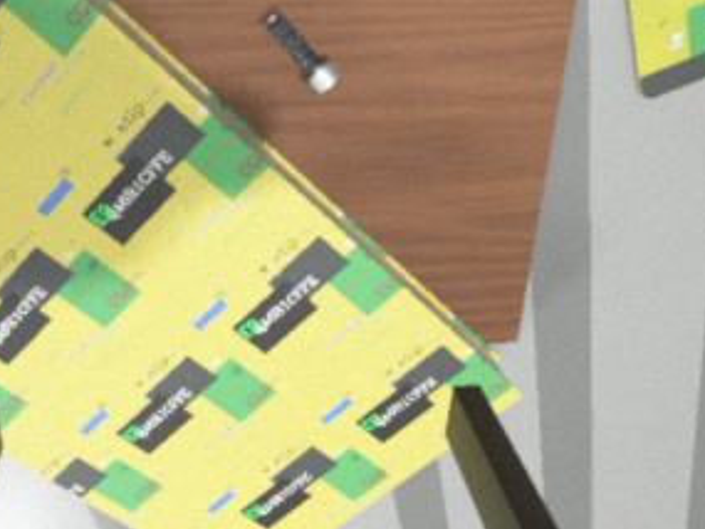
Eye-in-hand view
How far is the bolt located at <303, 53> from where the picture was taken? Round it. Don't use digits.
=> Eighteen centimetres.
Depth to the book located at <132, 287>, please. Round it. Don't use digits.
=> Nineteen centimetres.
Assess if pixel <221, 23> is at a larger distance from the camera than pixel <394, 268>. Reply YES or NO.
=> NO.
Depth-wise, which is further back, pixel <260, 203> or pixel <542, 250>?
=> Pixel <542, 250>.
How far into the scene is pixel <617, 418>, counting from the camera? Round it. Don't use digits.
=> Twenty-eight centimetres.
